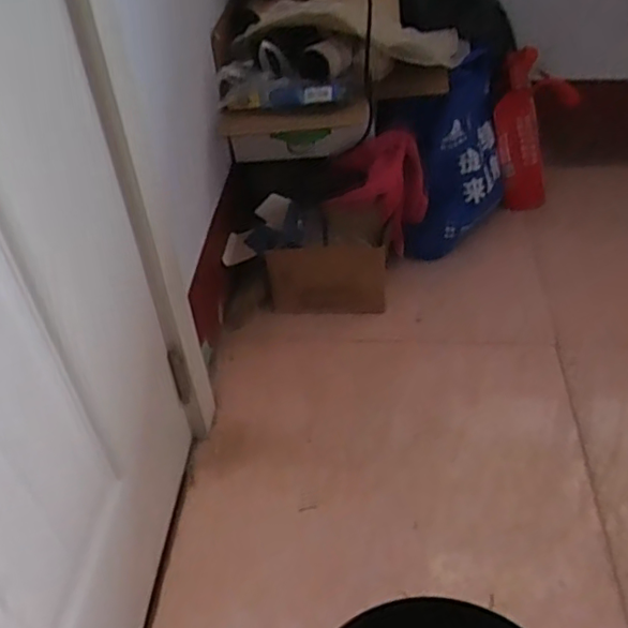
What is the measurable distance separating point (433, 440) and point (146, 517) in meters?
0.472

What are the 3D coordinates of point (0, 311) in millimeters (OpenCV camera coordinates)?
(-243, -2, 514)

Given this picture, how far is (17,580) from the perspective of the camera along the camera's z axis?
21.36 inches

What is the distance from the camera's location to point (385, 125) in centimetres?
126.6

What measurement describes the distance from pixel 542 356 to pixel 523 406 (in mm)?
162

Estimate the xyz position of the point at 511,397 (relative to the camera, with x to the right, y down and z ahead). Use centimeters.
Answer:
(34.4, 14.5, 115.2)

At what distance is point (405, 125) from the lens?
49.39 inches

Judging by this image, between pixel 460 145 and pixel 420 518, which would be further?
pixel 460 145

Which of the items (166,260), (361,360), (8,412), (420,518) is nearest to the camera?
(8,412)

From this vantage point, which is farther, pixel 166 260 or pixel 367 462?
pixel 367 462

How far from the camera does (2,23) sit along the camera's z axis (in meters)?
0.493

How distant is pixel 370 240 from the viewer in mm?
1297

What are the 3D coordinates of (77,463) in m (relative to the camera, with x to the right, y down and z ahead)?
(-0.234, 0.148, 0.655)

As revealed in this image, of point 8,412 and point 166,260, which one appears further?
point 166,260

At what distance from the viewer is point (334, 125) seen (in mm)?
1192

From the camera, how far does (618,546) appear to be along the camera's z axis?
2.980ft

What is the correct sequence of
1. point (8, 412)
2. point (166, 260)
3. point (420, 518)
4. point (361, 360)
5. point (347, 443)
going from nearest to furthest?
point (8, 412) → point (166, 260) → point (420, 518) → point (347, 443) → point (361, 360)

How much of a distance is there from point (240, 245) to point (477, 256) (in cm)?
50.0

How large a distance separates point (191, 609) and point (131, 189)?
538mm

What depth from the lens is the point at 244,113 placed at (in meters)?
1.181

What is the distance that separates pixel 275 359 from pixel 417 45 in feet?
2.005

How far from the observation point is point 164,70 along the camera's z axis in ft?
3.364

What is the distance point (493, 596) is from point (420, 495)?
0.177 m
